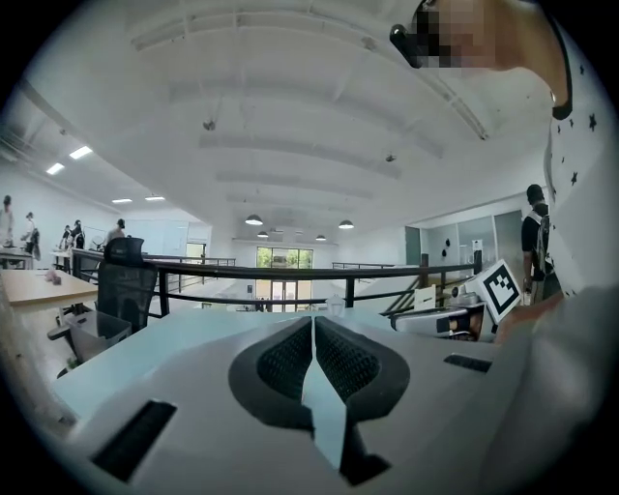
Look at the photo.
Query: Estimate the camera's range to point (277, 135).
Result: 2.681 meters
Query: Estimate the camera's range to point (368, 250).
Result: 5.591 meters
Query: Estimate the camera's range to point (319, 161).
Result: 3.548 meters
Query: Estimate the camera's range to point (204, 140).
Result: 2.442 meters
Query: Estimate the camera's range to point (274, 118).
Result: 2.205 meters
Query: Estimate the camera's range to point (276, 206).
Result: 5.598 meters
